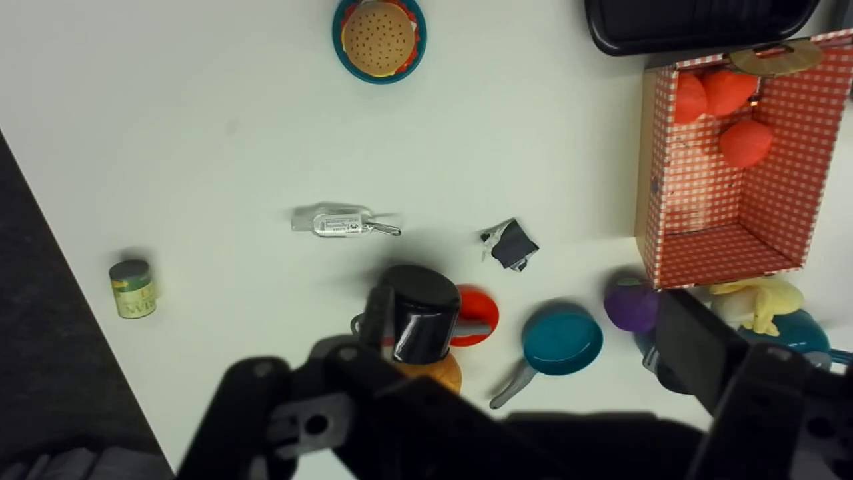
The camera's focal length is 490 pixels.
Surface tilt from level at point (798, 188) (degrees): 84
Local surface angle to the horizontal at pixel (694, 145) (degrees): 1
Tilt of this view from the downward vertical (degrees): 29
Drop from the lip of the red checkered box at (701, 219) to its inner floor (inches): 3.8
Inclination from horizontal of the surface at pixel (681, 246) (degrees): 80
